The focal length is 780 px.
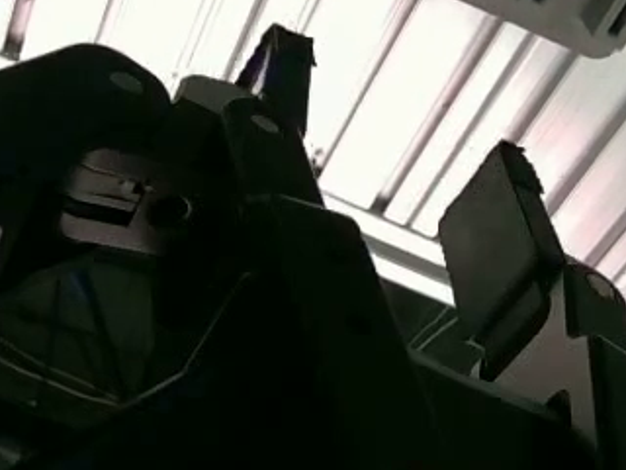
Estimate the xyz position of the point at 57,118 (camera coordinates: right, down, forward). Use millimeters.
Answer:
(-30, -14, 92)

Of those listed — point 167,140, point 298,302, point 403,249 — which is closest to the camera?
point 298,302

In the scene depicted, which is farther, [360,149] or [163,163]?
[360,149]

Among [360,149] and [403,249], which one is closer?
[360,149]

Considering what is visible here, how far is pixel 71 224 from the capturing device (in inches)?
3.89

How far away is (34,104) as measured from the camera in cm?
9.2

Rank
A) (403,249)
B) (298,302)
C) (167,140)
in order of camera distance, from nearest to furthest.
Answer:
(298,302)
(167,140)
(403,249)

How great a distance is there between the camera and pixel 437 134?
38.5 centimetres

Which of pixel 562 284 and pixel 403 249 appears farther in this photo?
pixel 403 249

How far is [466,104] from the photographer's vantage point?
374mm

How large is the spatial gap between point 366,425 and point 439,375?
0.070 feet

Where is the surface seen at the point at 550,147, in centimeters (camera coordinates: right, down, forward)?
(11.9, -4.4, 38.4)

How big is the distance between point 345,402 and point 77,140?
45 mm

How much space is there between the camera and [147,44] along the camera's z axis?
368mm

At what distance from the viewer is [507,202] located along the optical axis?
13.5cm

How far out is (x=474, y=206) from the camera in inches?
5.74

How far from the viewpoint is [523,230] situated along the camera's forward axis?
12.8cm

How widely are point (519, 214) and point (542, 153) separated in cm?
27.0

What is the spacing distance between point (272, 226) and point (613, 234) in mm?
362

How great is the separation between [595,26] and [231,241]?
0.268 m

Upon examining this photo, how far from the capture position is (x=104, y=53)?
10.5cm

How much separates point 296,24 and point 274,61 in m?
0.231

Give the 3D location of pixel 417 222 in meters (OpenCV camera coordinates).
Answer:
(0.056, -0.007, 0.416)
